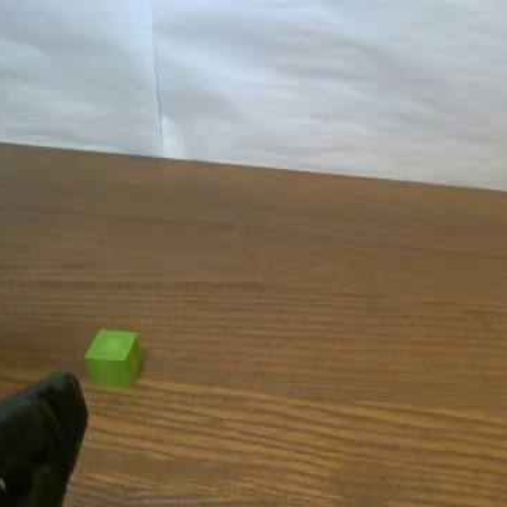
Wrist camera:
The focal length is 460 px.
Side to side, the width of the green cube is about 35 mm.
Along the camera's viewing axis, the green cube is 295 mm out.
